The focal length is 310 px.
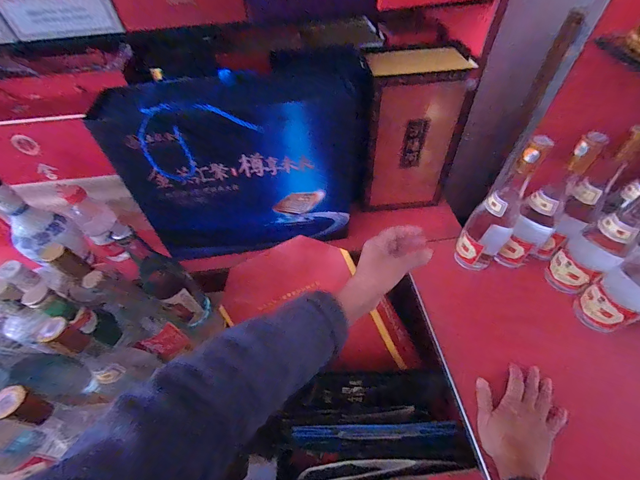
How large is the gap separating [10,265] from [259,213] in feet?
1.244

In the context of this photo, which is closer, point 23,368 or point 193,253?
point 23,368

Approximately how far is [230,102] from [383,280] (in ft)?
1.252

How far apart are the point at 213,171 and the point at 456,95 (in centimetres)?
43.0

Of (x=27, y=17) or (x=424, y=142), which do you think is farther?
(x=424, y=142)

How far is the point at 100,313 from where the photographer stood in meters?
0.459

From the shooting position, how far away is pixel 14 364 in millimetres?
402

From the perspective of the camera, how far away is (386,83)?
0.501 meters

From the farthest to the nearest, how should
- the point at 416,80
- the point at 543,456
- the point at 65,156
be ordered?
the point at 65,156, the point at 416,80, the point at 543,456

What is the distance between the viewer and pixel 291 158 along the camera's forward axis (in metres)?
0.500

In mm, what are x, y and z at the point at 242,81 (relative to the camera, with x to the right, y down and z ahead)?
(-127, -260, 503)

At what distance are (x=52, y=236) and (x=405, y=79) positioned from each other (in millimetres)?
683

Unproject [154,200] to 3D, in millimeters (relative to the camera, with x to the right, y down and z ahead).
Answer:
(-291, -69, 538)

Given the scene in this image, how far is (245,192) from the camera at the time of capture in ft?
1.791

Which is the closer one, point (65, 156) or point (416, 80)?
point (416, 80)

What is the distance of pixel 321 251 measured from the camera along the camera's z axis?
574mm

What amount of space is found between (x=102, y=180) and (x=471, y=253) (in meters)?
0.710

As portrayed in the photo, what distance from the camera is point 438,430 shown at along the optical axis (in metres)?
0.530

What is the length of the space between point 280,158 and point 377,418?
1.658ft

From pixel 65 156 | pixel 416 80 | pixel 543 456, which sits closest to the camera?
pixel 543 456

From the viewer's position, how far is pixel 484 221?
543 mm

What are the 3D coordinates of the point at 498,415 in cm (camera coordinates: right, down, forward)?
(25.7, 25.2, 44.0)

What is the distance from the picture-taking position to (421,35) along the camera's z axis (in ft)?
1.984
